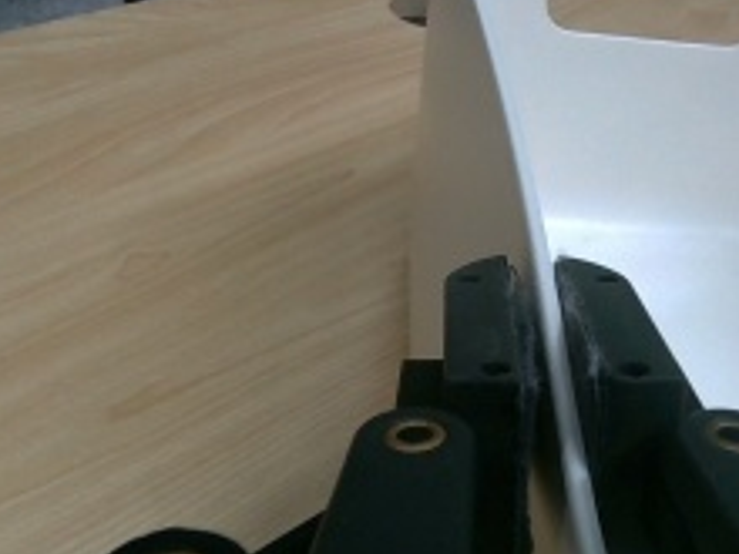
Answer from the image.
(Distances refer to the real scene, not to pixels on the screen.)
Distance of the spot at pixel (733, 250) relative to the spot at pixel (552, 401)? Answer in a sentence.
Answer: Between the spot at pixel (552, 401) and the spot at pixel (733, 250), the distance is 25.2 centimeters.
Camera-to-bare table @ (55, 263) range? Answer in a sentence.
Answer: The estimated depth of the bare table @ (55, 263) from the camera is 28.9 centimeters.
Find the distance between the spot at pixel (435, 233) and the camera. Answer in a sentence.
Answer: The camera sees the spot at pixel (435, 233) at a depth of 20.3 centimeters.
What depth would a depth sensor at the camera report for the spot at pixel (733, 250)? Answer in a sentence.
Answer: From the look of it, the spot at pixel (733, 250) is 29.4 centimeters from the camera.
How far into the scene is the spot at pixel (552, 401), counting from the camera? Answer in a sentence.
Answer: Along the camera's viewing axis, the spot at pixel (552, 401) is 8.3 centimeters out.
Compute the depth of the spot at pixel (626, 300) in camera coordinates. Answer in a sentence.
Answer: The range from the camera to the spot at pixel (626, 300) is 9.0 centimeters.
